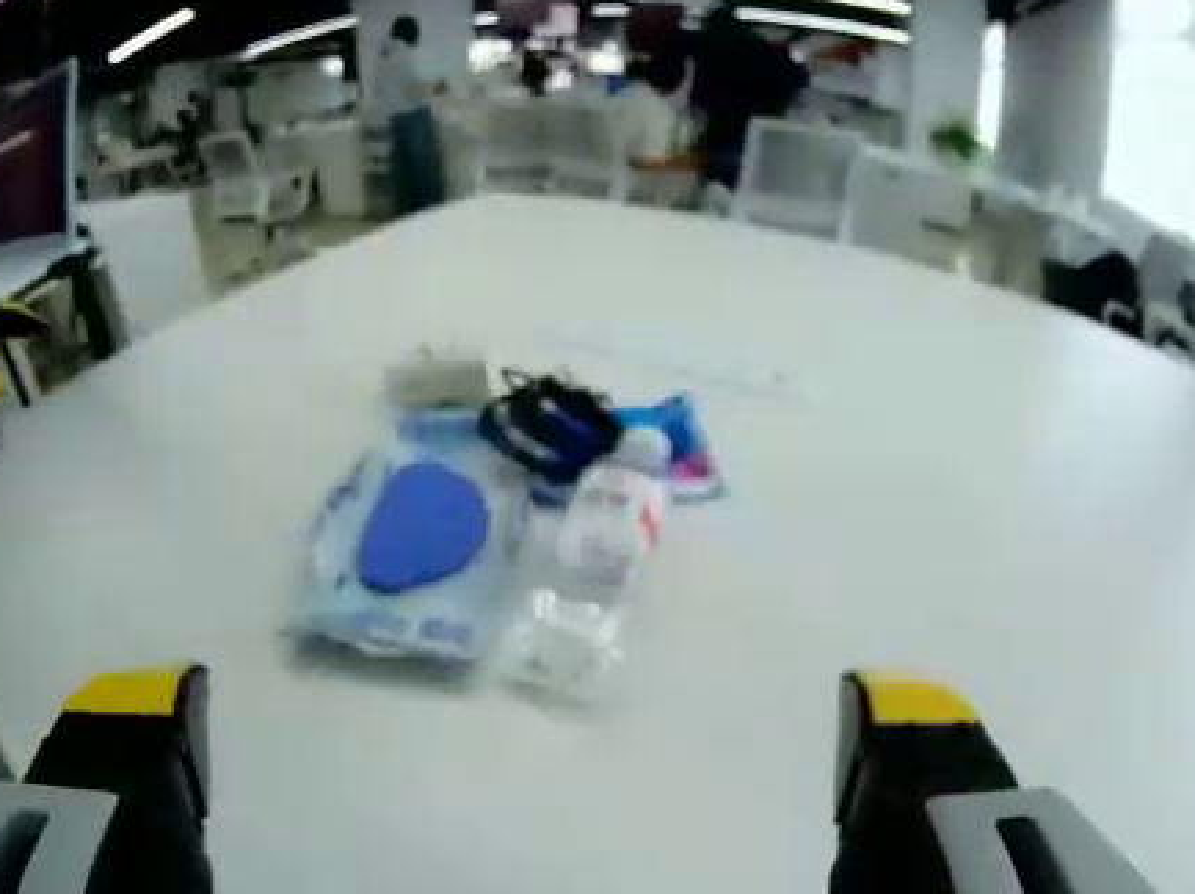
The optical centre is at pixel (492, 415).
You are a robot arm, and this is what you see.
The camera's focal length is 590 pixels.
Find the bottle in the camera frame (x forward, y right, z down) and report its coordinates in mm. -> (277, 28, 103)
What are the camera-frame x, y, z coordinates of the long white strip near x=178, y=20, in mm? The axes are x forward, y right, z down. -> (4052, -3324, -3927)
